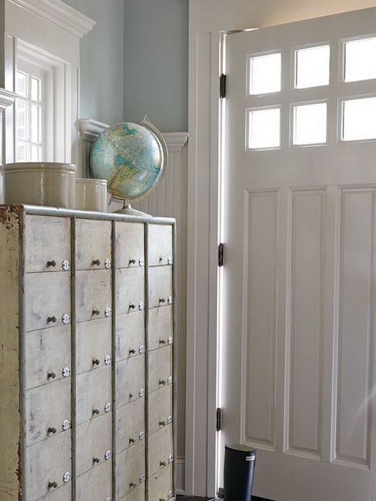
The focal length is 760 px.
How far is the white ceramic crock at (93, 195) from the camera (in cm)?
326.4
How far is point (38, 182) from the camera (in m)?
2.906
